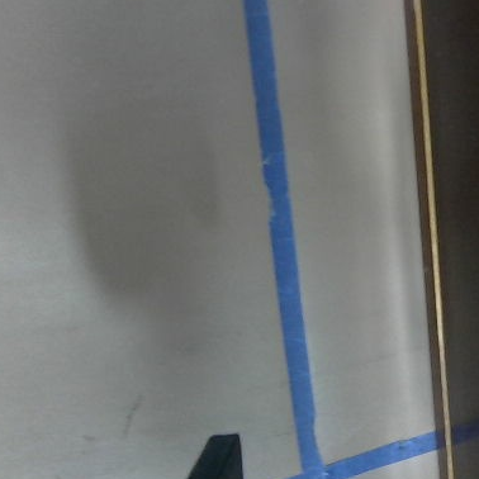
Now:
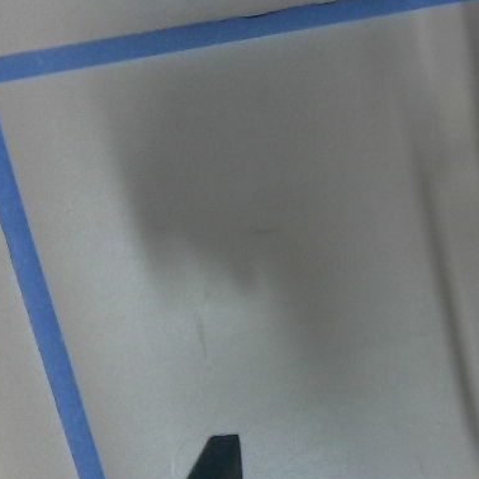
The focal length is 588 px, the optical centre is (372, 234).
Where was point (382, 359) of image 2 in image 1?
[11, 356]
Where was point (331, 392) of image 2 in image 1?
out of view
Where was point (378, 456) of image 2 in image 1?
[0, 478]
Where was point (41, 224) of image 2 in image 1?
out of view
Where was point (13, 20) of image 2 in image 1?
out of view
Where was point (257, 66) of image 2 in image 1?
out of view
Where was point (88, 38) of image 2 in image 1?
out of view
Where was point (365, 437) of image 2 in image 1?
out of view
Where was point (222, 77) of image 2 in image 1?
out of view
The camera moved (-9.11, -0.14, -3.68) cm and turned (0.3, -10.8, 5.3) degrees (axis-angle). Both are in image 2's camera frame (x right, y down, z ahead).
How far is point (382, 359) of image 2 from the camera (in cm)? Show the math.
Same point in image 1: (11, 356)
Lens distortion: small
Without the rotation = (11, 356) rotated by (-0.3, 10.8, -5.3) degrees = (160, 374)
Shift in x = 160 - 382 = -222 px
Pixels from centre = 160 - 372 = -212 px
Depth = (focal length * move right - pixels from centre * move ahead) / shift = (588 * (-9.11) - (-212) * (-3.68)) / (-222) = (-5356.68 - 780.16) / (-222) = -6136.84 / (-222) = 27.6 cm
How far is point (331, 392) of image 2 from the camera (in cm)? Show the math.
Same point in image 1: out of view, so can't triangulate
Depth by eye: about 27.3 cm
